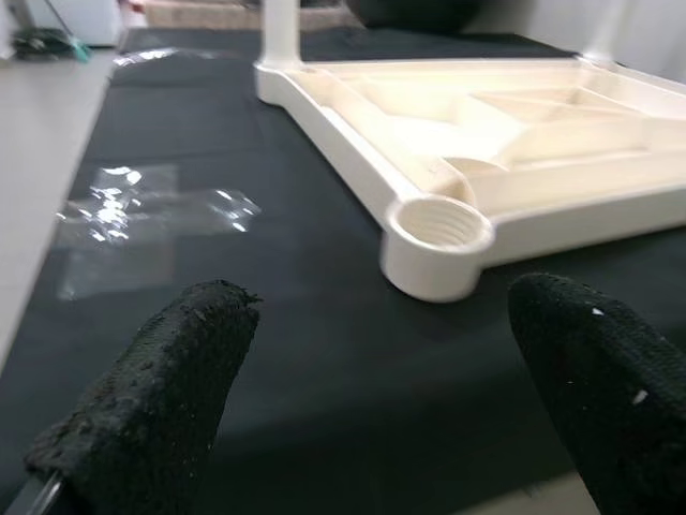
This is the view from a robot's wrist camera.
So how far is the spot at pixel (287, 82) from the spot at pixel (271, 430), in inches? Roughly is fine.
14 in.
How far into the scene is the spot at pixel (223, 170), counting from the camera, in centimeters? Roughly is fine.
36 cm.
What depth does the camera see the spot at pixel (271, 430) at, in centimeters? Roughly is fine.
18 cm.
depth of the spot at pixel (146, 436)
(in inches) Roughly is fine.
2 in.
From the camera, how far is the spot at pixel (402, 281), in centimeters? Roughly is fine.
25 cm.
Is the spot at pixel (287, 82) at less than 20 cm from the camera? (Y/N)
N.
